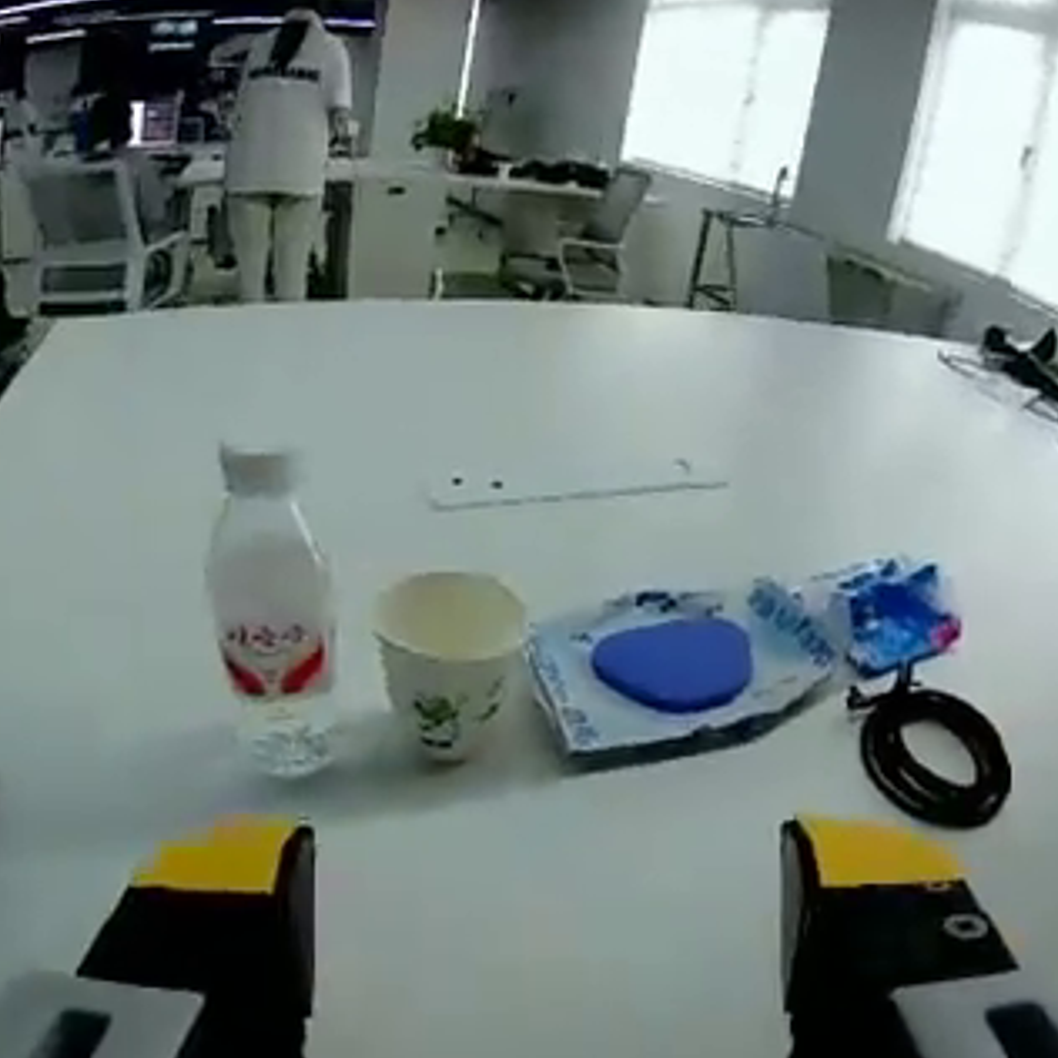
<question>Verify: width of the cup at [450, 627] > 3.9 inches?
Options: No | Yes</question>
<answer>No</answer>
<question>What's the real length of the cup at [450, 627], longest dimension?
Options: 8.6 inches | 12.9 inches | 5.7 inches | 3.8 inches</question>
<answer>3.8 inches</answer>
